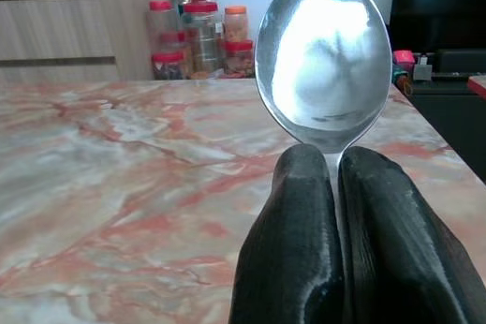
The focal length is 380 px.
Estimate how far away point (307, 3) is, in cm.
11.9
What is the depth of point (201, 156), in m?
0.46
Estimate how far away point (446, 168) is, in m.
0.41
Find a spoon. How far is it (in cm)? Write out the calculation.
Location: (323, 51)
Opposite edges: (257, 38), (381, 108)
Apparent size = √((381 − 257)² + (108 − 38)²) = 142 px
Real size ≈ 4.6 cm
Distance = focal length × real size ÷ apparent size = 380 × 4.6 ÷ 142 = 12.3 cm
